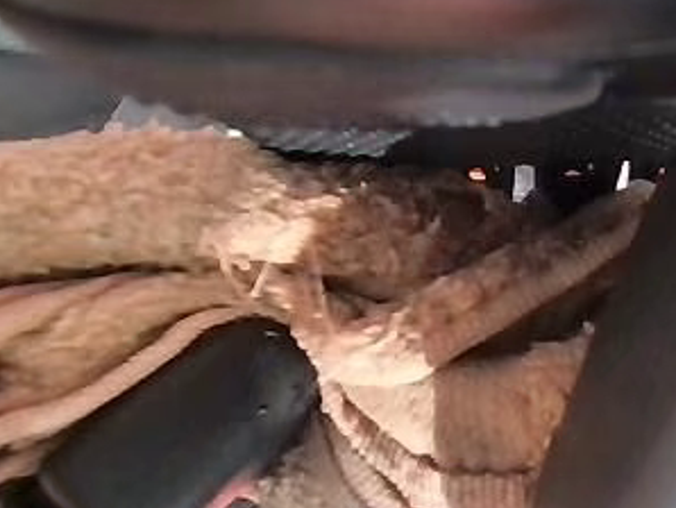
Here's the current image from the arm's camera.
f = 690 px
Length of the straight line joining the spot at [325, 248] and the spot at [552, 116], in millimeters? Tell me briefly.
As the crow flies, the spot at [325, 248] to the spot at [552, 116] is 32 millimeters.

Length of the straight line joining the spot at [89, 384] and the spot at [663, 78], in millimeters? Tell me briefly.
As the crow flies, the spot at [89, 384] to the spot at [663, 78] is 80 millimeters.

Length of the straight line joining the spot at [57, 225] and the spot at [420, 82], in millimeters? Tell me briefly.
As the crow flies, the spot at [57, 225] to the spot at [420, 82] is 57 millimeters.

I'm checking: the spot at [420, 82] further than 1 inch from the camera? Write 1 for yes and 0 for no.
1

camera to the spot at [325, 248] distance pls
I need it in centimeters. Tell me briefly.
The camera sees the spot at [325, 248] at a depth of 8.8 centimeters.

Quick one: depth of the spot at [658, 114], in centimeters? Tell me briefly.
Looking through the camera, the spot at [658, 114] is about 7.0 centimeters away.

